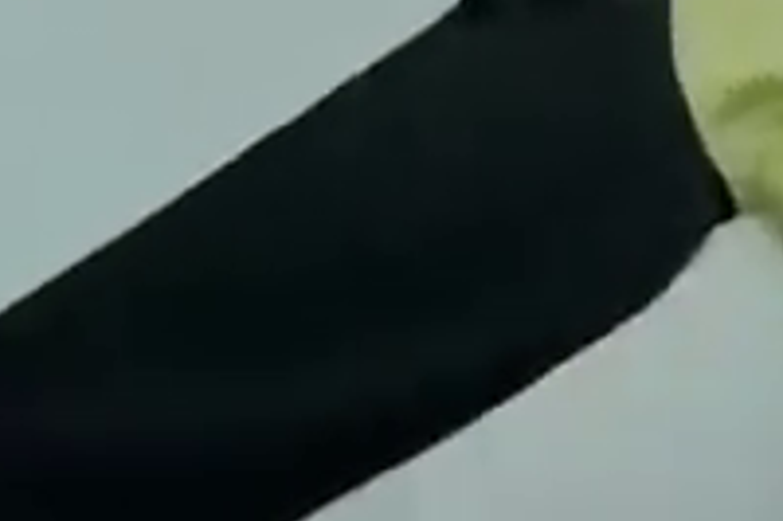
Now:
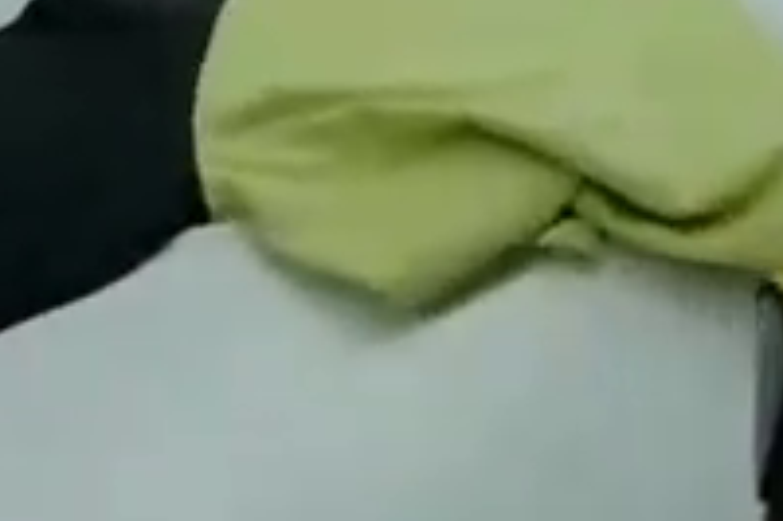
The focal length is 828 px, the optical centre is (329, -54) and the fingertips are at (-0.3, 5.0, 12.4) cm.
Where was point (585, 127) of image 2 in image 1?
out of view
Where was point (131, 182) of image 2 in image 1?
[649, 174]
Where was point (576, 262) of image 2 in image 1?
out of view
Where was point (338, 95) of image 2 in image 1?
out of view
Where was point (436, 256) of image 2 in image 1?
out of view
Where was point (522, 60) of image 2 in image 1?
out of view
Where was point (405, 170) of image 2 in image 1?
out of view
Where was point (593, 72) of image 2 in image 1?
out of view
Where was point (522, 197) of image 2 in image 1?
out of view
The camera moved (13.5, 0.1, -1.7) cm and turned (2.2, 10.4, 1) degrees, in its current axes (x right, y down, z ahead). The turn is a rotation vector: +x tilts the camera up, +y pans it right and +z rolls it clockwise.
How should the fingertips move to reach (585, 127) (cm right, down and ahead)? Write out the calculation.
Same point in image 1: out of view, so can't triangulate
Depth by eye ≈ 29.1 cm
Right of the camera ≈ 9.5 cm
Down from the camera ≈ 6.7 cm
From the fingertips = (right, down, depth) − fingertips = (9.5, 6.7, 29.1) − (-0.3, 5.0, 12.4) = (9.8, 1.7, 16.7) cm
Between the fingers? no
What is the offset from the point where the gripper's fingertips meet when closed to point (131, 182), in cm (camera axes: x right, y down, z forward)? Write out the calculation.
Same point in image 1: (649, 174)
Lens distortion: too large to triangulate
Depth by eye ≈ 28.8 cm
Right of the camera ≈ -7.3 cm
Down from the camera ≈ 8.6 cm
From the fingertips = (right, down, depth) − fingertips = (-7.3, 8.6, 28.8) − (-0.3, 5.0, 12.4) = (-7.0, 3.6, 16.4) cm
Between the fingers? no
